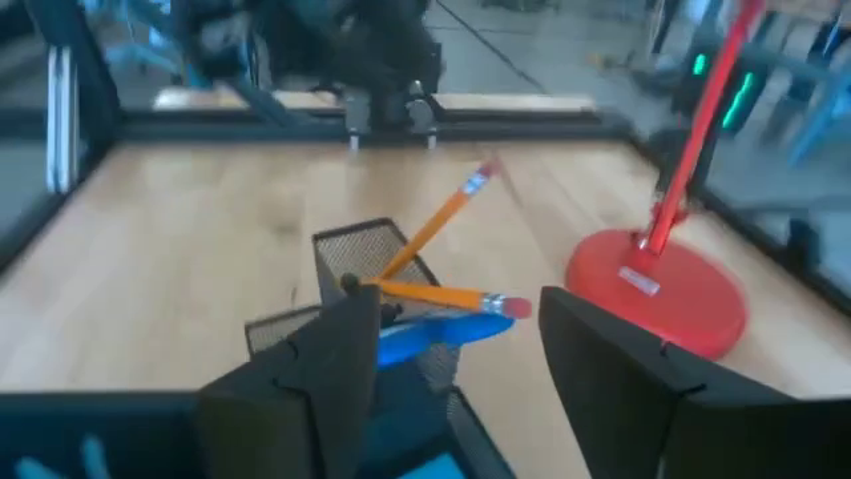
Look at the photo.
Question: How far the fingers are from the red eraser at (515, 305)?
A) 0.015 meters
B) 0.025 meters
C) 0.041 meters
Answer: C

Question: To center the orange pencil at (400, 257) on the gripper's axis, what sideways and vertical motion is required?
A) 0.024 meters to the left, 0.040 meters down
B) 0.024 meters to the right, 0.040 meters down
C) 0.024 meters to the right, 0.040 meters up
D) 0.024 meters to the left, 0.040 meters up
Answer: A

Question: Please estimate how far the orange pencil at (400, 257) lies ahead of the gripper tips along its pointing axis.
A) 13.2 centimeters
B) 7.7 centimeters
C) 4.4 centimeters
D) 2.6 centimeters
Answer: A

